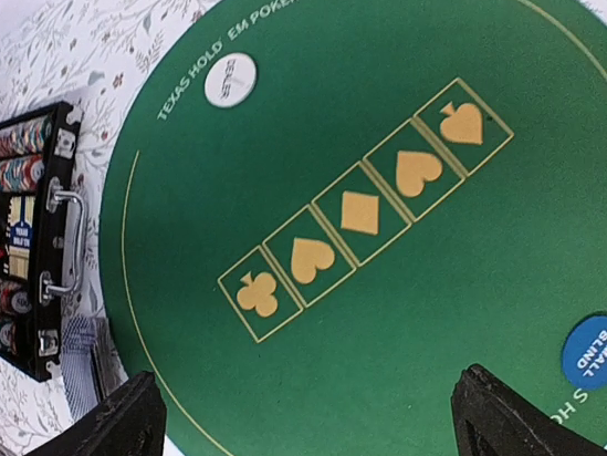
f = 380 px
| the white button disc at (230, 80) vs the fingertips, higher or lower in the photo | higher |
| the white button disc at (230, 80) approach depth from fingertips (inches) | 9.6 |
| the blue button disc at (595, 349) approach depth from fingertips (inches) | 2.2 |
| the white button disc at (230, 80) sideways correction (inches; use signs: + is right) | -2.3 |
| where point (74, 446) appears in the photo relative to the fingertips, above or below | below |
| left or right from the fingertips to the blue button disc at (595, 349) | right |
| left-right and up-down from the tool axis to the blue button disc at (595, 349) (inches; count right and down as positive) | [7.2, 2.8] |
